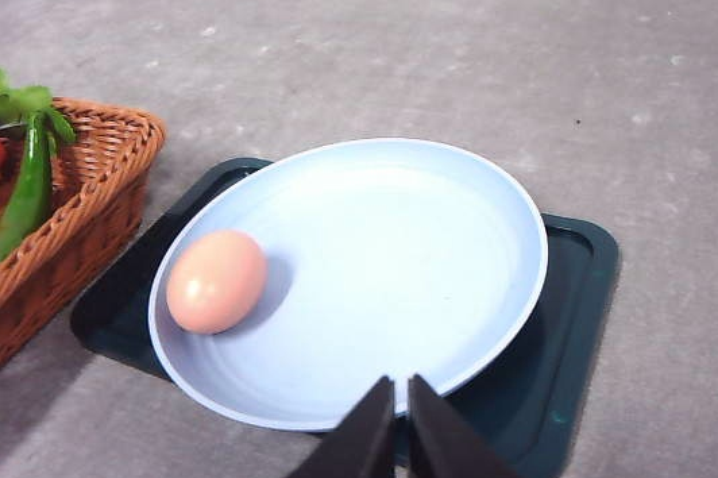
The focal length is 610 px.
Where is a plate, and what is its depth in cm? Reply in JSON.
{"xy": [404, 245], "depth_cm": 33.8}
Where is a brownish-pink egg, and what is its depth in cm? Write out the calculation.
Position in the image: (217, 278)
Edge pixels: (177, 321), (256, 242)
Span in the image = √((256 - 177)² + (321 - 242)²) = 112 px
Physical span ≈ 5.5 cm
Depth = focal length · physical span / span in the image = 610 · 5.5 / 112 = 30.0 cm
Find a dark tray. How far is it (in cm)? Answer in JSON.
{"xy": [524, 403], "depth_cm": 26.6}
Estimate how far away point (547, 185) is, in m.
0.374
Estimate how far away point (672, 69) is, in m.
0.448
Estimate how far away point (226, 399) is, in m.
0.264
